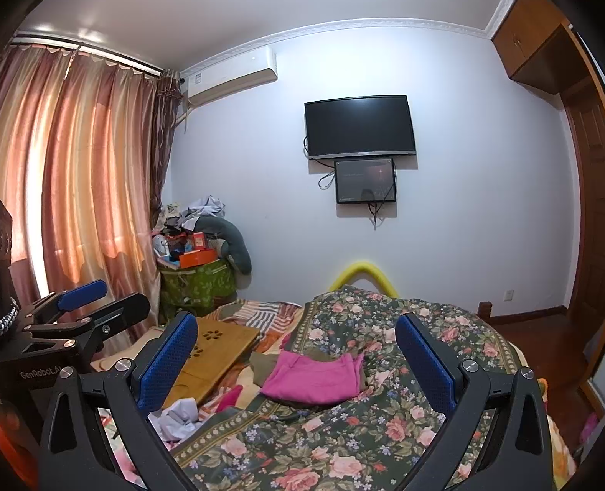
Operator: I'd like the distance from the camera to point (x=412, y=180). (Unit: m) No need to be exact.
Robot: 1.42 m
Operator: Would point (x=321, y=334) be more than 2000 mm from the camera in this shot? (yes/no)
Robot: no
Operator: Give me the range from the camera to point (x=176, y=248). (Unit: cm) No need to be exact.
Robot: 166 cm
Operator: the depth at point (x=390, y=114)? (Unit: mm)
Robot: 1315 mm
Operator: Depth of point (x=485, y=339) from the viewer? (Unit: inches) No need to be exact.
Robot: 20 in
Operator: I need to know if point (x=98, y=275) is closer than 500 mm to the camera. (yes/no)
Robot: no
